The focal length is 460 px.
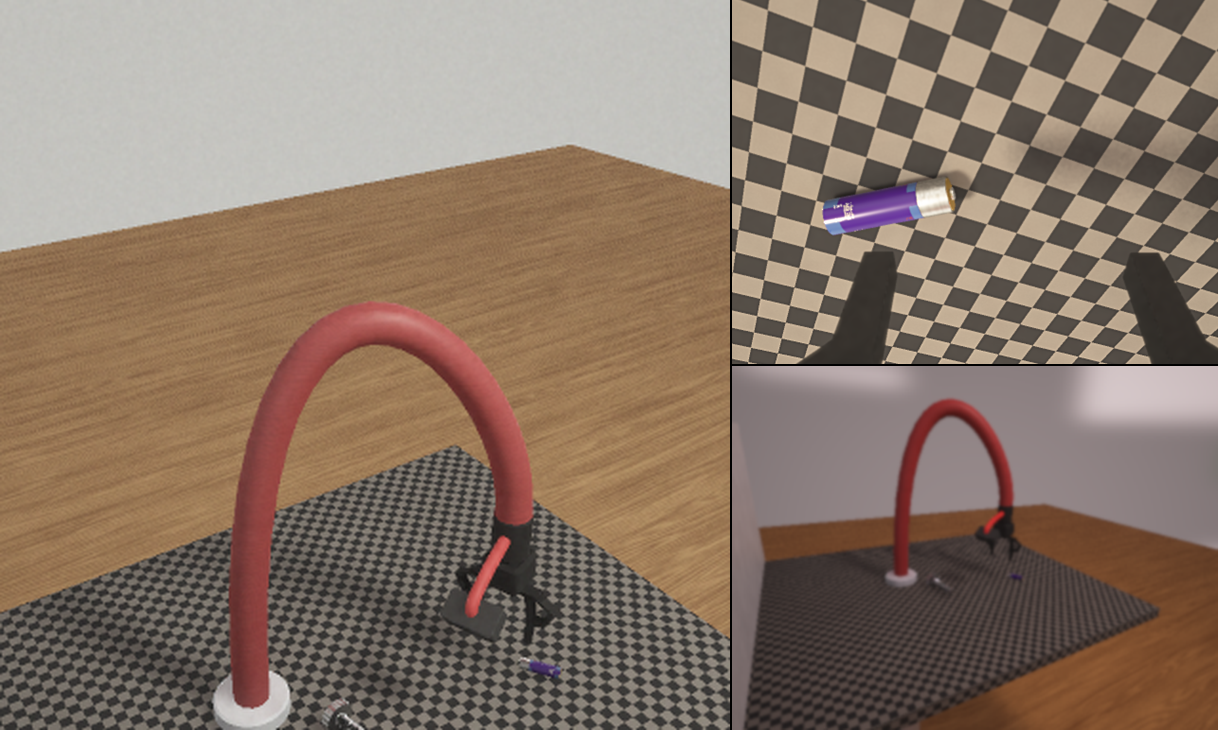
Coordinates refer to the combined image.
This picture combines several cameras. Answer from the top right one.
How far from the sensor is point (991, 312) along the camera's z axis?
23.2 cm

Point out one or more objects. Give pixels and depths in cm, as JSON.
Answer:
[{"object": "battery", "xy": [889, 205], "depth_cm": 17.6}]

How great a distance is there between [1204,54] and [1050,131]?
0.057 metres

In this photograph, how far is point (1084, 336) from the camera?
244mm

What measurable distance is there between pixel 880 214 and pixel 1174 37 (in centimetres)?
12.0

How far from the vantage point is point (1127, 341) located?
0.811 ft

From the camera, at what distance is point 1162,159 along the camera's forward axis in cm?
18.1

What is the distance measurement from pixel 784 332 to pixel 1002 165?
0.493 ft

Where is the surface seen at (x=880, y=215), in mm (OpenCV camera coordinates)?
(-36, 13, 178)

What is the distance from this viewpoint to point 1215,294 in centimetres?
22.6

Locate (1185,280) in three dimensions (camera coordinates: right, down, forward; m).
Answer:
(0.101, 0.047, 0.220)

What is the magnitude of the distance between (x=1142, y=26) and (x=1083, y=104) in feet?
0.104

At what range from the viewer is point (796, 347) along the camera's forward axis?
0.813 feet

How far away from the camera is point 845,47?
0.154 meters

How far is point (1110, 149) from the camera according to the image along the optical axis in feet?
0.584
